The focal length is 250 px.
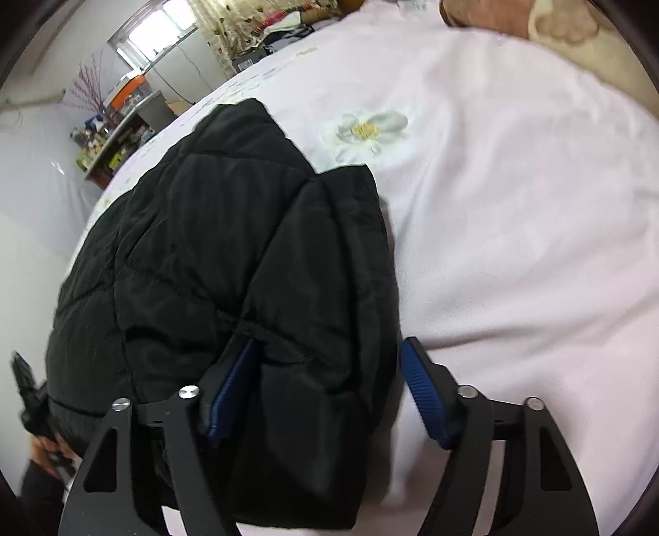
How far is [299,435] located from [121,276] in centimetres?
14.6

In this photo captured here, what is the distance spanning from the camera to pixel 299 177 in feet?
0.43

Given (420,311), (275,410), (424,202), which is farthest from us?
(424,202)

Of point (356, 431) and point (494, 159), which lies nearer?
point (356, 431)

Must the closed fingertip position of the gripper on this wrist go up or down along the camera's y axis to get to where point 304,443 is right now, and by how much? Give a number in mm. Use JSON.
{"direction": "down", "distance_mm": 28}

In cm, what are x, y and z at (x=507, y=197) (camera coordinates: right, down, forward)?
(11.1, -4.9, 12.2)

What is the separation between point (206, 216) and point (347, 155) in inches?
5.12

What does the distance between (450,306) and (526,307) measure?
1.64 inches

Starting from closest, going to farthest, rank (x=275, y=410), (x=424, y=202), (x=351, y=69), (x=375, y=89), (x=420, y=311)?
(x=275, y=410) < (x=420, y=311) < (x=424, y=202) < (x=375, y=89) < (x=351, y=69)

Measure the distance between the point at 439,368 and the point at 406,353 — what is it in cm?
2.0

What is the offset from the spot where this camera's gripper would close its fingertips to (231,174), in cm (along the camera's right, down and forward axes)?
(-5.7, -9.6, 0.2)

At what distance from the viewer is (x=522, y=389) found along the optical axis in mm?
85

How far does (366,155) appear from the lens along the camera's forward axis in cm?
18.7

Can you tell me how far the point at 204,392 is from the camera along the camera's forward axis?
0.231ft

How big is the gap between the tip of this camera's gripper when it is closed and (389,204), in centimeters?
9.6

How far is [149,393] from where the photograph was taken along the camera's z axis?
0.342 ft

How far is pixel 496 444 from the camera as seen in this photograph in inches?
2.99

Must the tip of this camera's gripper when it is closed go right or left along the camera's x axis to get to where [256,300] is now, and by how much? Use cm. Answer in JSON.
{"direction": "left", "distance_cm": 3.3}

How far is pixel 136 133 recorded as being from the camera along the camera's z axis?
118.4 centimetres

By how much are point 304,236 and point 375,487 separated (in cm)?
12.7

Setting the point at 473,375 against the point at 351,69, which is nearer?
the point at 473,375

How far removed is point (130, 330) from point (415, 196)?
0.19m

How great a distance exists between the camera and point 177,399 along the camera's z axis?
0.208ft

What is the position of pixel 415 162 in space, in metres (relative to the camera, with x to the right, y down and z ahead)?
(0.063, -0.082, 0.160)

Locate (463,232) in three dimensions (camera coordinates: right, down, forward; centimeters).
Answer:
(7.5, -2.5, 12.5)

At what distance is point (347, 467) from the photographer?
79 mm

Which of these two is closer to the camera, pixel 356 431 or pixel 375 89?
pixel 356 431
